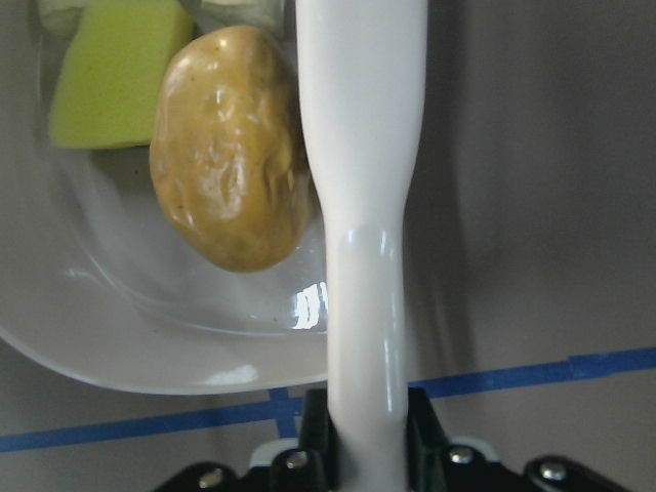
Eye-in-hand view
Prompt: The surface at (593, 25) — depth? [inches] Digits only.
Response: 7.4

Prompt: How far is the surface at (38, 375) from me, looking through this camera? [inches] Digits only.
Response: 10.1

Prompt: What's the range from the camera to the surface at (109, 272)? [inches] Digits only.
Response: 9.3

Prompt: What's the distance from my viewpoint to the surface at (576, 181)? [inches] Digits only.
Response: 7.8

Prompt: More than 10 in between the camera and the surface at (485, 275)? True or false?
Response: False

